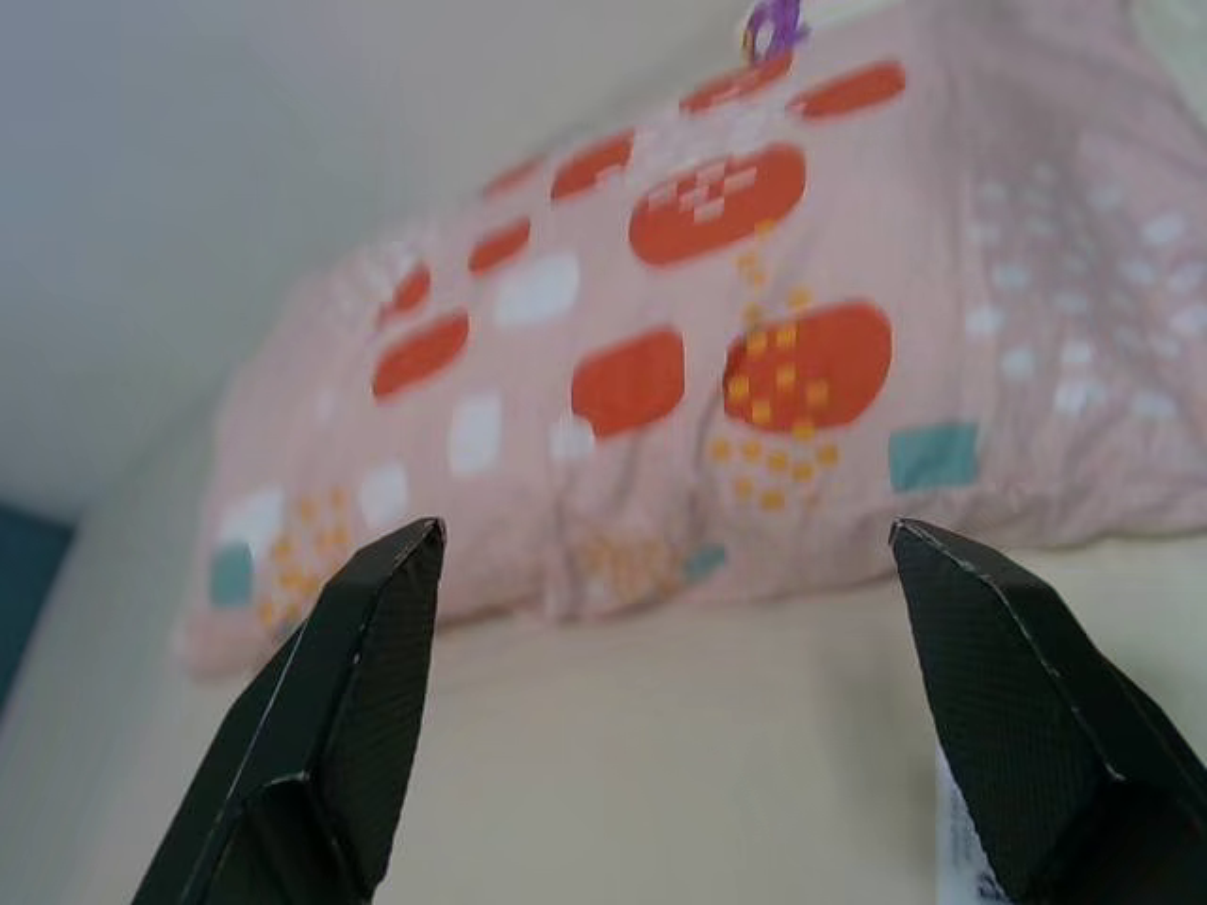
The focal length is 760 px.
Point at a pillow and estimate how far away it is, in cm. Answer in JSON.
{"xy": [642, 376], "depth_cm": 36.1}
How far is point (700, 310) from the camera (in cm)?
35.7
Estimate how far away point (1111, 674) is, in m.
0.07
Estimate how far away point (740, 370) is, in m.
0.34
